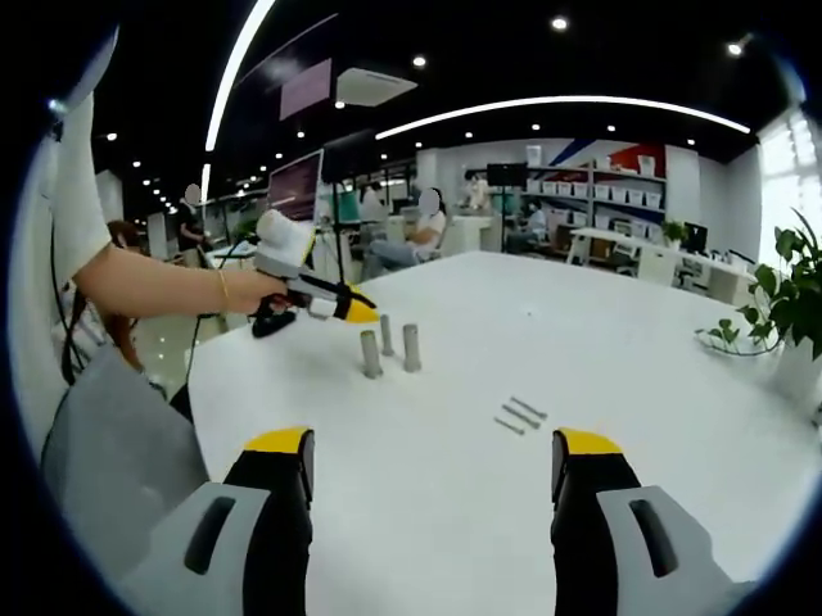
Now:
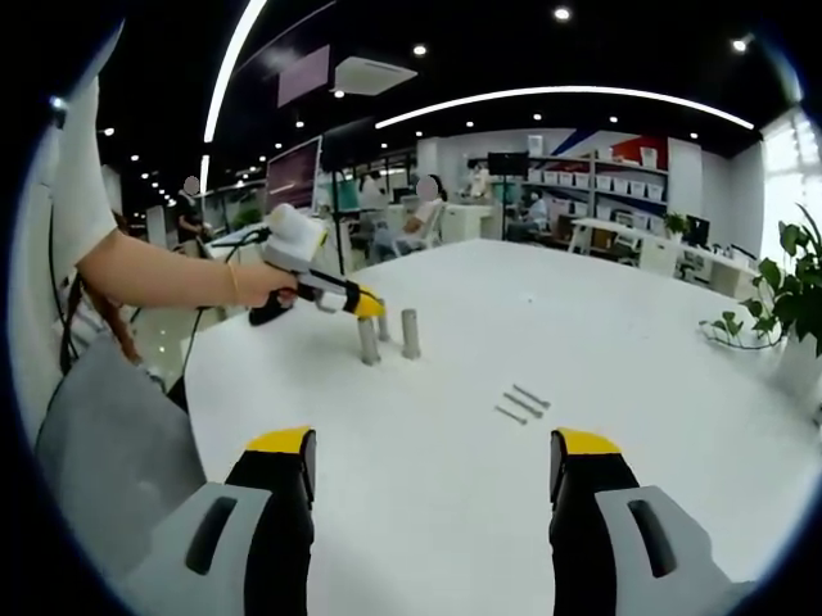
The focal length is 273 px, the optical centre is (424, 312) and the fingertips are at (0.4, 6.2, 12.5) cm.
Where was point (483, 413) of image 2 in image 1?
[482, 425]
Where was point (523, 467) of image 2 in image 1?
[521, 475]
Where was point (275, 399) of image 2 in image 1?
[278, 408]
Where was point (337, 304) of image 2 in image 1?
[327, 311]
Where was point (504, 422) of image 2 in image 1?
[502, 433]
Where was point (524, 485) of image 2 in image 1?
[523, 492]
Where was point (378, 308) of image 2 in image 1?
[369, 313]
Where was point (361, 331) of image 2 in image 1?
[364, 346]
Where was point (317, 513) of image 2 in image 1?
[316, 514]
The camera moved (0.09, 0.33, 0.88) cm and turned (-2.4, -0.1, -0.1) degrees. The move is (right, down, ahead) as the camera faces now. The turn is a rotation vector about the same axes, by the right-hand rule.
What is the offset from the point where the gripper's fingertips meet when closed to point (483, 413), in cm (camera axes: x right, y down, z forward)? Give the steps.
Match in image 1: (482, 425)
Lens distortion: small
Without the rotation = (482, 425) rotated by (2.4, 0.1, 0.1) degrees = (481, 412)
Parallax in x = 481 − 483 = -2 px, too small to triangulate
Depth by eye ≈ 26.6 cm
Right of the camera ≈ 6.2 cm
Down from the camera ≈ 10.6 cm
Offset = (right, down, depth) − fingertips = (6.2, 10.6, 26.6) − (0.4, 6.2, 12.5) = (5.8, 4.4, 14.1) cm
Would the fingertips close on that exact spot? no
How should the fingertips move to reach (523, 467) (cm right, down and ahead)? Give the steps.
Match in image 1: (521, 475)
Lens distortion: too large to triangulate
Depth by eye ≈ 19.8 cm
Right of the camera ≈ 8.6 cm
Down from the camera ≈ 13.6 cm
Offset = (right, down, depth) − fingertips = (8.6, 13.6, 19.8) − (0.4, 6.2, 12.5) = (8.2, 7.4, 7.3) cm
Would the fingertips close on that exact spot? no
